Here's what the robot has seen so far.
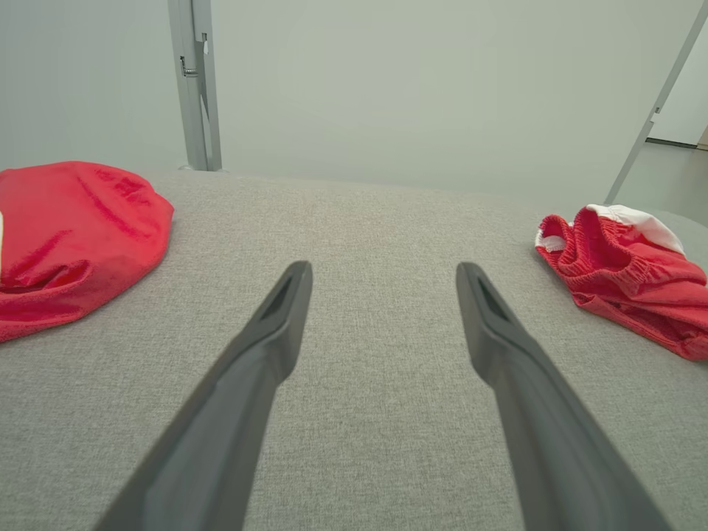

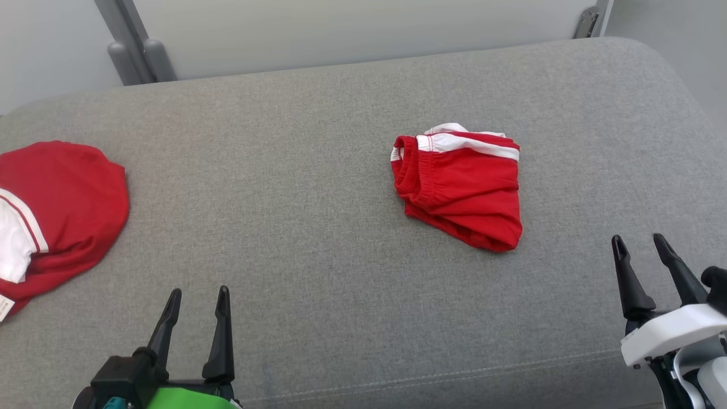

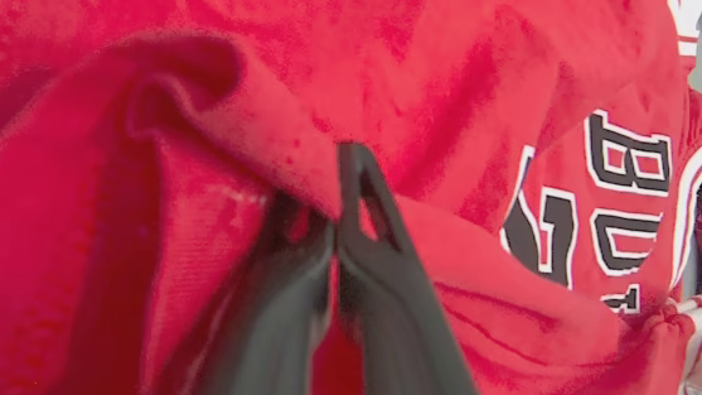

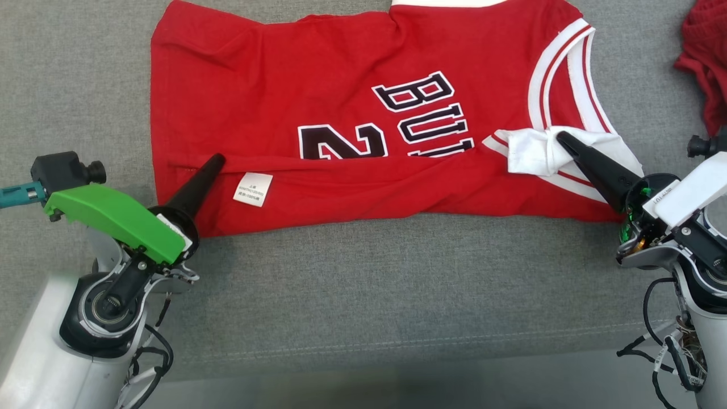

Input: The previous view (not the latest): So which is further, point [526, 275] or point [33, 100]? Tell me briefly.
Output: It's point [526, 275].
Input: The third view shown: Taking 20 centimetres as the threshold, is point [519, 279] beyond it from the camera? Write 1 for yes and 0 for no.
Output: 0
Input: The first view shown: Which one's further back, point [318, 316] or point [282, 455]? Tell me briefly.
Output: Point [318, 316] is the more distant one.
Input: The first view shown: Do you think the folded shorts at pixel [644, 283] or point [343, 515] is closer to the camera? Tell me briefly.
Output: Point [343, 515] is nearer.
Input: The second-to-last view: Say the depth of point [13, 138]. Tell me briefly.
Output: Point [13, 138] sits about 7.0 centimetres away.
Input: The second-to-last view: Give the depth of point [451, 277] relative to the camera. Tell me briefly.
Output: Depth: 13.8 centimetres.
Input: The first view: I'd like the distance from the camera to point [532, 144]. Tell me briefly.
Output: Point [532, 144] sits about 75.3 centimetres away.
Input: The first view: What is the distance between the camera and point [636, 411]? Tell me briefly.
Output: It's about 23.4 centimetres away.
